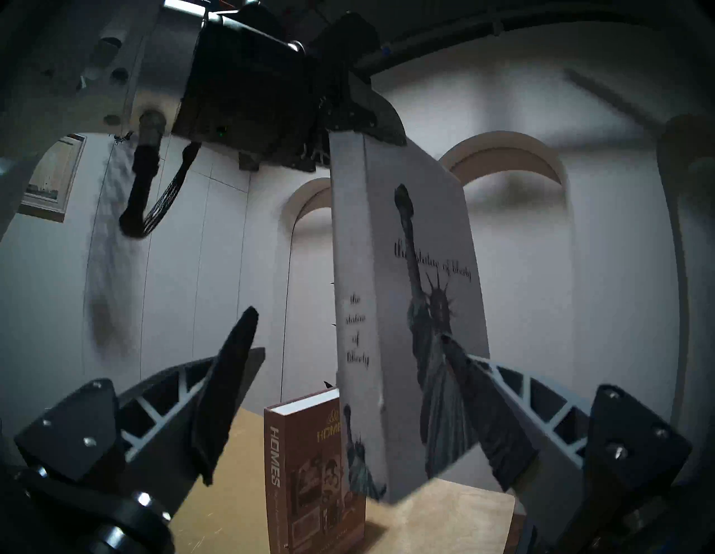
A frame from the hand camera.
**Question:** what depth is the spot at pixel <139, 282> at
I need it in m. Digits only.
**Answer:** 1.75

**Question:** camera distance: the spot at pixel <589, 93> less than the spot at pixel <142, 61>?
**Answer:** No

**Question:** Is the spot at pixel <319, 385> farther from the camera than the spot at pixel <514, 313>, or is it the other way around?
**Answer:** spot at pixel <319, 385>

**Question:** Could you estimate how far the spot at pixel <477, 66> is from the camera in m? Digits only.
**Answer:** 1.53

